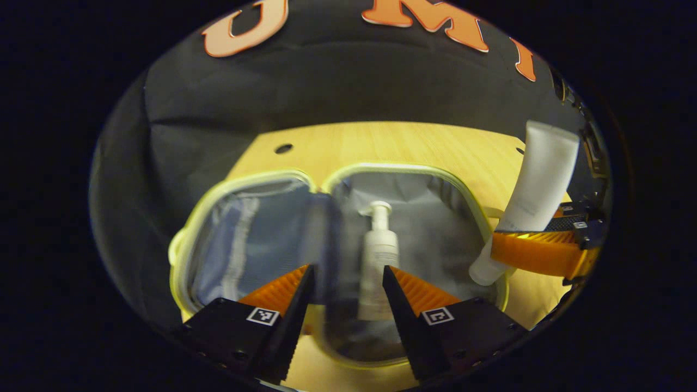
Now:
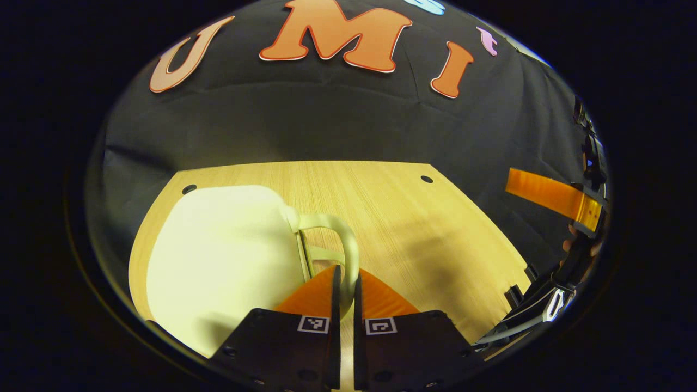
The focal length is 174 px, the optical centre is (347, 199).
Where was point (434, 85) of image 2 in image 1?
[518, 68]
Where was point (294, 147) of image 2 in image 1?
[405, 108]
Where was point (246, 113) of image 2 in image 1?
[355, 70]
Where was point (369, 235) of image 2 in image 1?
[489, 198]
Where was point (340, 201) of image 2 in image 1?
[460, 164]
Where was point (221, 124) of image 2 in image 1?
[324, 80]
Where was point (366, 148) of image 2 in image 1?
[469, 115]
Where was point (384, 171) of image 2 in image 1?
[484, 140]
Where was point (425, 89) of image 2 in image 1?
[513, 70]
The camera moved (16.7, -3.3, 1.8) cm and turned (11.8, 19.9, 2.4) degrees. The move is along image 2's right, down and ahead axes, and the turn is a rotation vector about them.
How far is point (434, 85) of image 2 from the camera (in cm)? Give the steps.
Same point in image 1: (518, 68)
Lens distortion: too large to triangulate
Estimated depth ~ 42.3 cm
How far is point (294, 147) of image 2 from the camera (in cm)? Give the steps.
Same point in image 1: (405, 108)
Lens distortion: too large to triangulate
Estimated depth ~ 53.2 cm
